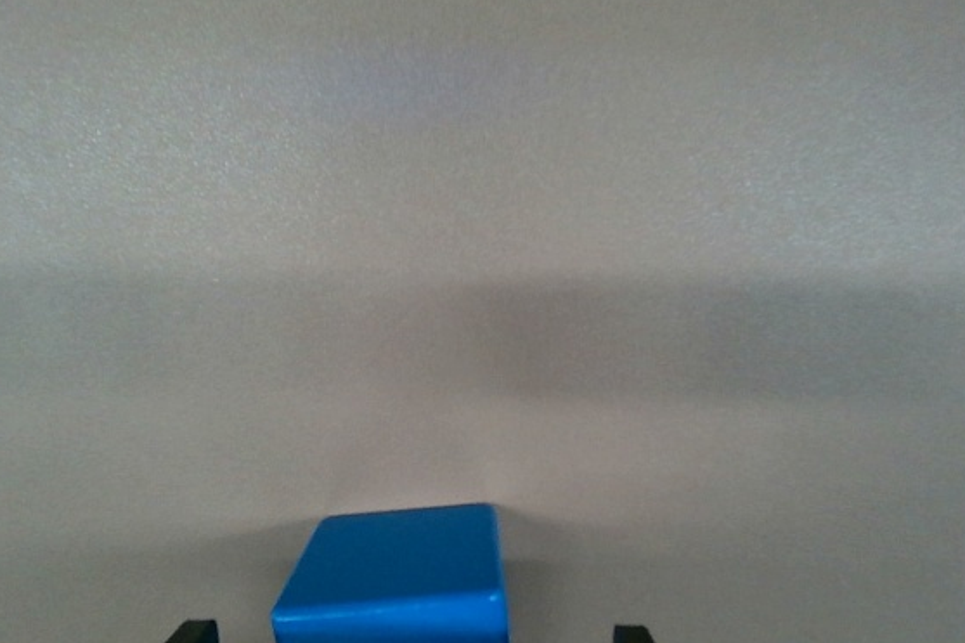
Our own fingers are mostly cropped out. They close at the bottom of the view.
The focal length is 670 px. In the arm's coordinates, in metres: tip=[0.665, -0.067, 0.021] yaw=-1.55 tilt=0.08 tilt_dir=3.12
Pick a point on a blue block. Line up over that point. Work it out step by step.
Blue block: at (390, 616)
Where the gripper would land: (422, 641)
Offset right in the picture ≈ -0.005 m
Offset up in the picture ≈ 0.021 m
Picture right, in the arm's axes = (cos(yaw), sin(yaw)) = (cos(-1.55), sin(-1.55)) = (0.021, -1.000)
Picture up, in the arm's axes = (-sin(yaw), cos(yaw)) = (1.000, 0.021)
Move = offset right · picture right + offset up · picture up = -0.005 · (0.021, -1.000) + 0.021 · (1.000, 0.021) = (0.021, 0.005) m
Goal = tip + move = (0.665, -0.067) + (0.021, 0.005) = (0.686, -0.062) m
Distance to move = √(0.021² + 0.005²) = 0.022 m
Already lined up (within 0.02 m)? 0.022 ≥ 0.02, so no
